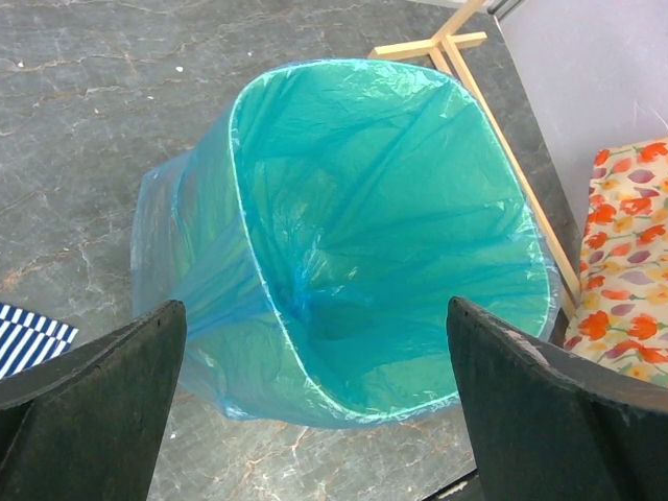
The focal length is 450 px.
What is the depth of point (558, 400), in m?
0.079
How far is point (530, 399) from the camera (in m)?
0.089
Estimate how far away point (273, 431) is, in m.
0.459
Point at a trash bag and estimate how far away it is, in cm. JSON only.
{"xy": [339, 214], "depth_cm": 45.2}
